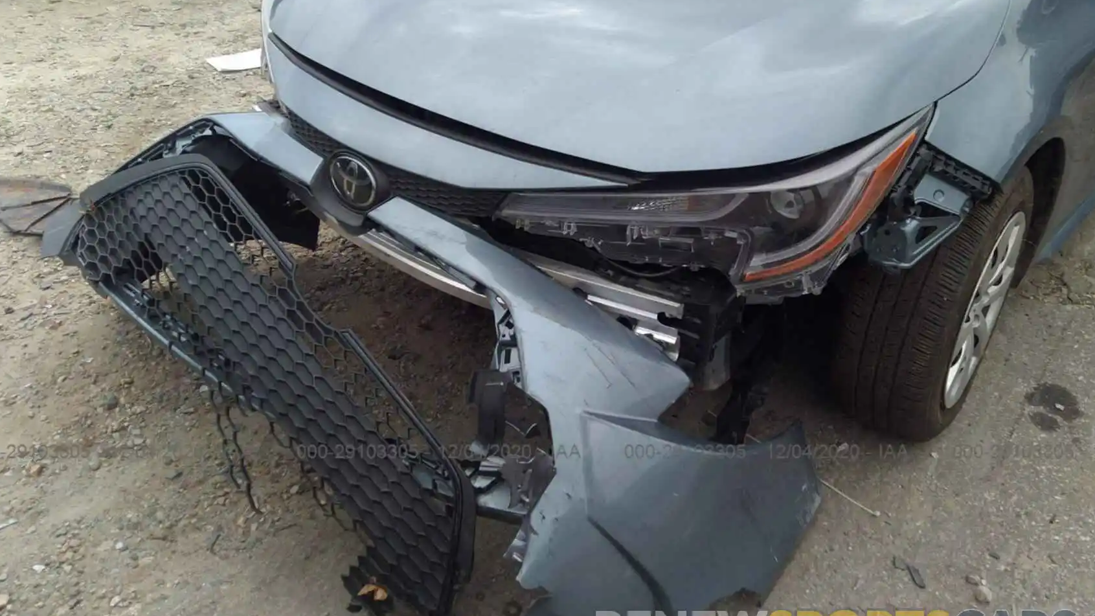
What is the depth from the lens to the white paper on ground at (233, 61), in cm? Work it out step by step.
Edges: (207, 63), (261, 54)
Real size across the view ≈ 26.0 cm
Apparent size = √((261 - 207)² + (63 - 54)²) = 55 px
Focal length ≈ 930 px
Distance from the camera = focal length · real size / apparent size = 930 · 26.0 / 55 = 439.6 cm
